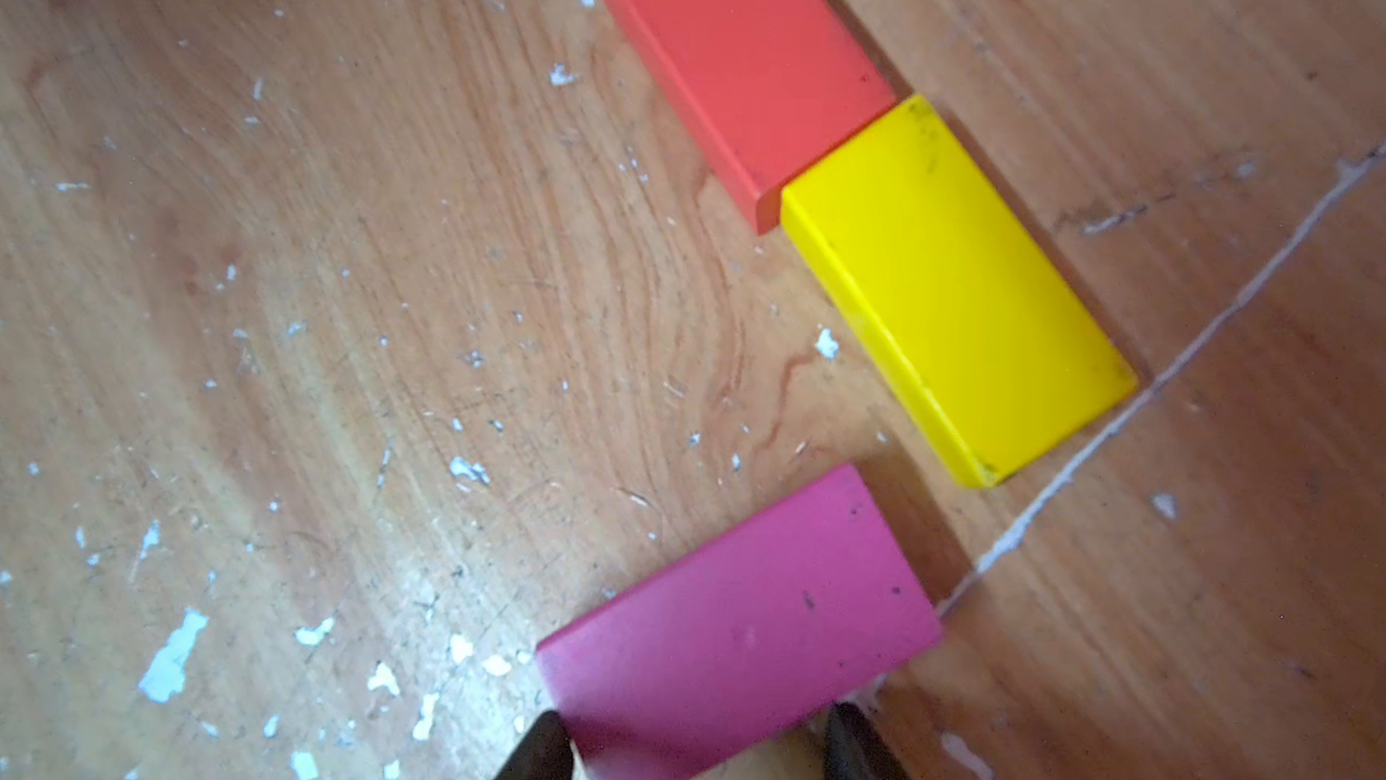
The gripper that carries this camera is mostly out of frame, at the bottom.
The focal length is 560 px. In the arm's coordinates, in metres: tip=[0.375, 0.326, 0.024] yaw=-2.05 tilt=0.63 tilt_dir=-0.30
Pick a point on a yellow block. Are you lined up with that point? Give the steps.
Yellow block: pixel (944, 284)
Going straight down, the gripper lands at: (704, 743)
Error right in the picture ≈ 0.041 m
Error up in the picture ≈ 0.073 m
Picture right, in the arm's axes = (cos(yaw), sin(yaw)) = (cos(-2.05), sin(-2.05)) = (-0.461, -0.887)
Picture up, in the arm's axes = (-sin(yaw), cos(yaw)) = (0.887, -0.461)
Move = error right × picture right + error up × picture up = 0.041 × (-0.461, -0.887) + 0.073 × (0.887, -0.461) = (0.046, -0.070) m
Target = tip + move = (0.375, 0.326) + (0.046, -0.070) = (0.421, 0.256) m
Distance to move = √(0.046² + (-0.070)²) = 0.084 m
Lined up (within 0.02 m)? 0.084 ≥ 0.02, so no
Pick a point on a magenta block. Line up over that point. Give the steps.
Magenta block: pixel (738, 634)
Going straight down, the gripper lands at: (704, 743)
Error right in the picture ≈ 0.006 m
Error up in the picture ≈ 0.019 m
Picture right, in the arm's axes = (cos(yaw), sin(yaw)) = (cos(-2.05), sin(-2.05)) = (-0.461, -0.887)
Picture up, in the arm's axes = (-sin(yaw), cos(yaw)) = (0.887, -0.461)
Move = error right × picture right + error up × picture up = 0.006 × (-0.461, -0.887) + 0.019 × (0.887, -0.461) = (0.014, -0.014) m
Target = tip + move = (0.375, 0.326) + (0.014, -0.014) = (0.389, 0.312) m
Distance to move = √(0.014² + (-0.014)²) = 0.01980 m
Lined up already (within 0.02 m)? 0.01980 < 0.02, so yes
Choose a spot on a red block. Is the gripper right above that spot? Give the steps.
Red block: pixel (738, 58)
Going straight down, the gripper lands at: (704, 743)
Error right in the picture ≈ 0.006 m
Error up in the picture ≈ 0.116 m
Picture right, in the arm's axes = (cos(yaw), sin(yaw)) = (cos(-2.05), sin(-2.05)) = (-0.461, -0.887)
Picture up, in the arm's axes = (-sin(yaw), cos(yaw)) = (0.887, -0.461)
Move = error right × picture right + error up × picture up = 0.006 × (-0.461, -0.887) + 0.116 × (0.887, -0.461) = (0.100, -0.059) m
Target = tip + move = (0.375, 0.326) + (0.100, -0.059) = (0.475, 0.267) m
Distance to move = √(0.100² + (-0.059)²) = 0.116 m
Lined up (within 0.02 m)? 0.116 ≥ 0.02, so no
